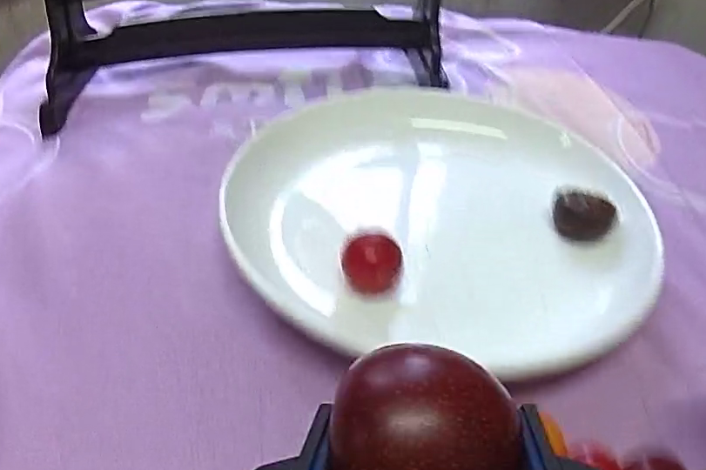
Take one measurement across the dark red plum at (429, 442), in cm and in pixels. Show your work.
Real size ≈ 3.7 cm
Opposite edges: (330, 439), (520, 446)
Size in pixels = sqrt((520 - 330)^2 + (446 - 439)^2) = 190 px
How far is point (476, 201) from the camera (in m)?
0.340
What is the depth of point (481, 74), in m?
0.480
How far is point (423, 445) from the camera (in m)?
0.093
